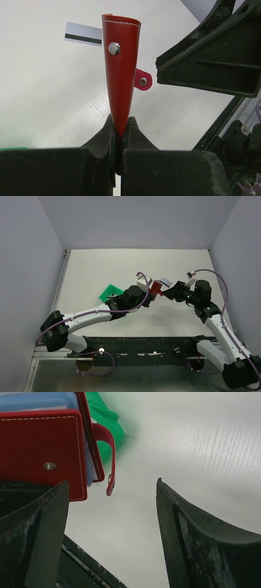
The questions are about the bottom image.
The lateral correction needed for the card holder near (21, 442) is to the left.
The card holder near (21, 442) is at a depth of 6 inches.
